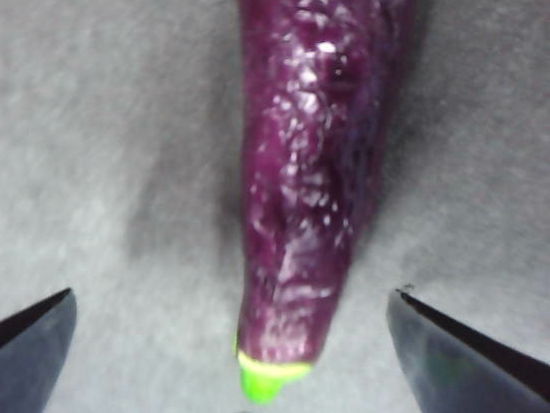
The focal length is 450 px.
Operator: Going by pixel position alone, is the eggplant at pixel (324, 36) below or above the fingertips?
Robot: Above.
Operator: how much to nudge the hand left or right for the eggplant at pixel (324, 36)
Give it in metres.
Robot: 0.017 metres to the right.
